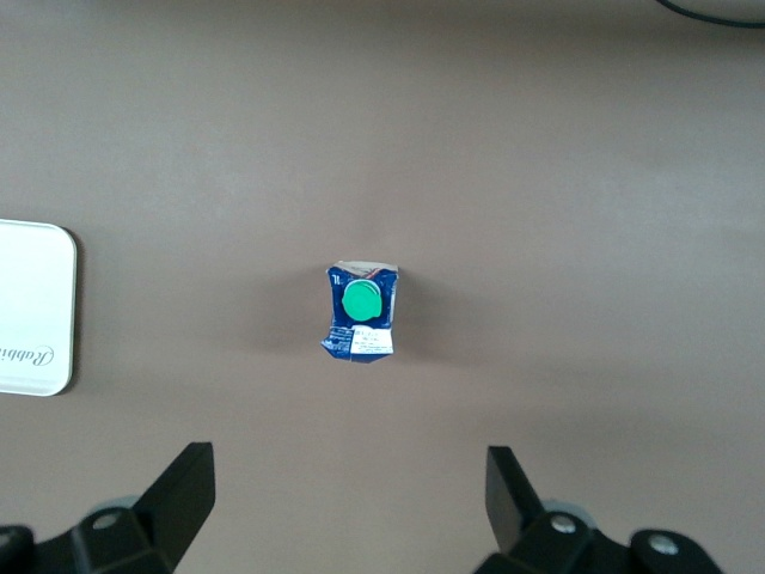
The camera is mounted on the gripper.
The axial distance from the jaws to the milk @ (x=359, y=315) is 22.7 cm.
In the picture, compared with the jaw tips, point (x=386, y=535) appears lower.
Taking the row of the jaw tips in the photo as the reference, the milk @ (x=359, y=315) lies above it.
